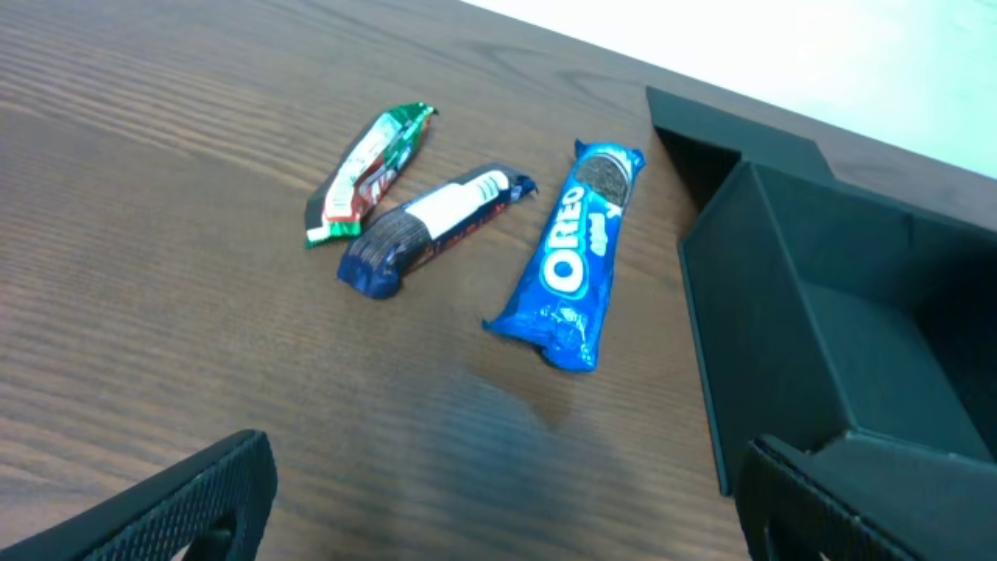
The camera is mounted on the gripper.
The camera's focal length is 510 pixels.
- up-down alignment to the green packet at (385, 145), tool frame: up by 0.4 inches
- the green packet at (385, 145) approach depth from the fingertips: 9.4 inches
- required lateral move for the blue Oreo packet at (552, 317): right
